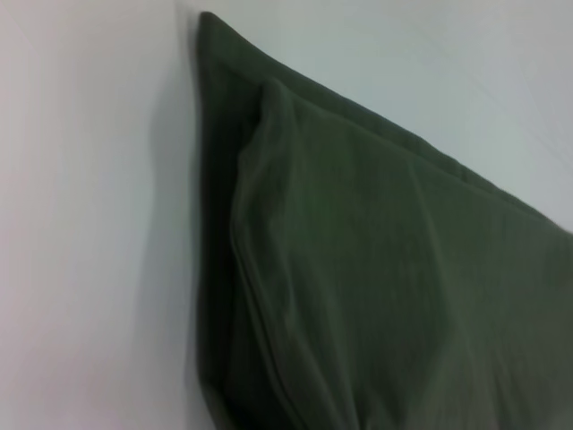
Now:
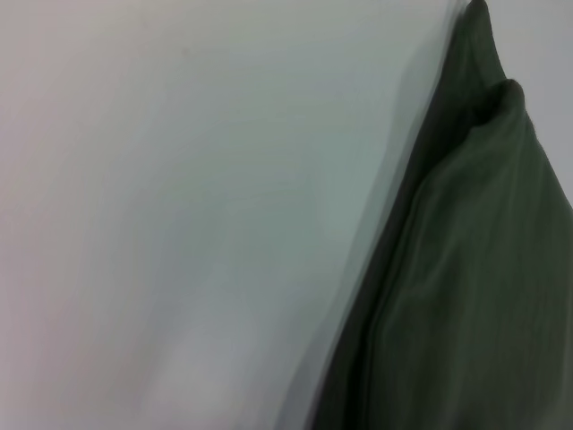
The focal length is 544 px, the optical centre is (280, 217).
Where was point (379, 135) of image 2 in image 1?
[154, 202]
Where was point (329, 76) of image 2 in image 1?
[66, 182]
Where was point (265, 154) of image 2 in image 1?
[19, 294]
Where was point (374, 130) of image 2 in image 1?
[146, 200]
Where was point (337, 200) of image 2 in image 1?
[131, 286]
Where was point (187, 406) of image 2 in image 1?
out of view
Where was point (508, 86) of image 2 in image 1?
[278, 85]
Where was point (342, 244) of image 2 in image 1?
[155, 321]
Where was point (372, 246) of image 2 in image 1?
[192, 304]
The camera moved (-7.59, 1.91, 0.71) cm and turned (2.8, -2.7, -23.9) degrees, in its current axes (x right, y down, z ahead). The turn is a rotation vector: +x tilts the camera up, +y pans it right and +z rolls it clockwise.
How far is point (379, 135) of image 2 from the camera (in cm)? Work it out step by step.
Match in image 1: (154, 202)
Lens distortion: small
Corrected for the turn = (154, 202) rotated by (-2.8, 2.7, 23.9) degrees = (191, 184)
Disparity in x = 191 - 379 = -188 px
Pixels from centre = 191 - 280 = -89 px
Depth = (focal length × move right - pixels from centre × move ahead) / disparity = (544 × (-7.59) - (-89) × 0.71) / (-188) = (-4128.96 - (-63.19)) / (-188) = -4065.77 / (-188) = 21.6 cm
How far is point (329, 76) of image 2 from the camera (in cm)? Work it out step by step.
Match in image 1: (66, 182)
Lens distortion: small
Corrected for the turn = (66, 182) rotated by (-2.8, 2.7, 23.9) degrees = (122, 132)
Disparity in x = 122 - 329 = -207 px
Pixels from centre = 122 - 280 = -158 px
Depth = (focal length × move right - pixels from centre × move ahead) / disparity = (544 × (-7.59) - (-158) × 0.71) / (-207) = (-4128.96 - (-112.18)) / (-207) = -4016.78 / (-207) = 19.4 cm
